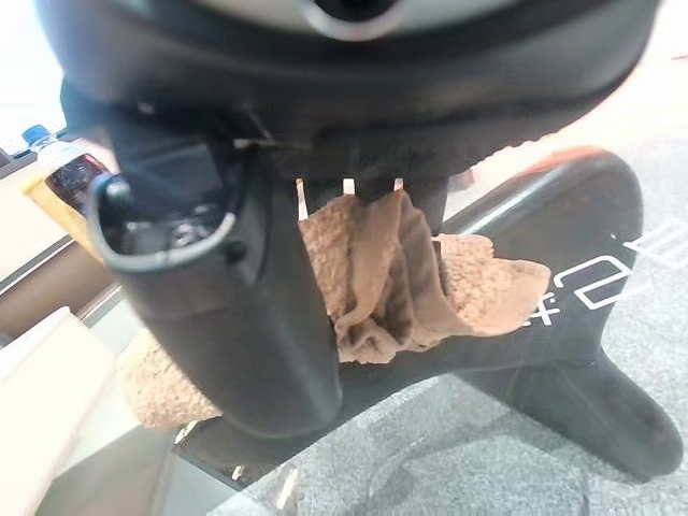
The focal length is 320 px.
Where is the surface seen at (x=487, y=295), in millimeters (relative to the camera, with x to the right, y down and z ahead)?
(51, 9, 111)

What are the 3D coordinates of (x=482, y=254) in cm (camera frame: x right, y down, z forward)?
(5.3, -0.5, 12.0)

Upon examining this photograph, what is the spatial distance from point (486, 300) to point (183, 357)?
9.3 centimetres

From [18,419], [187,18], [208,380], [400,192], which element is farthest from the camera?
[18,419]

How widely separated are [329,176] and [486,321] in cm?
7.5

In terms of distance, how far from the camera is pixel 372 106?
49 mm

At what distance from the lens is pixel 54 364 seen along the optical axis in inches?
10.10

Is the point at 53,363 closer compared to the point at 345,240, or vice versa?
the point at 345,240

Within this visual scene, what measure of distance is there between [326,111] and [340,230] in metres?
0.050

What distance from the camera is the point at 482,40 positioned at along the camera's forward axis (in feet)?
0.131

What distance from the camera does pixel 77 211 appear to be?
40.3cm

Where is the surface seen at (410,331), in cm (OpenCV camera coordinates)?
(2.0, 1.8, 9.3)

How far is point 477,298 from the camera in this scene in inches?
4.29

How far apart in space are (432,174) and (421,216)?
0.079ft

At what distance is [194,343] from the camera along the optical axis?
0.196 ft

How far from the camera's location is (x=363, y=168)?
2.56 inches

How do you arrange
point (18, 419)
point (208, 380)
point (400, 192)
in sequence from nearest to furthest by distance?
point (208, 380) → point (400, 192) → point (18, 419)

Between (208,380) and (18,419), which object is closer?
(208,380)

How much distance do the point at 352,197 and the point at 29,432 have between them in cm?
28.0

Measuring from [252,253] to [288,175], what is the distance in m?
0.021

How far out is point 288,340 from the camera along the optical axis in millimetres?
64

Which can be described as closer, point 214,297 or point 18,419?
point 214,297

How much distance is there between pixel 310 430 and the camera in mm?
84
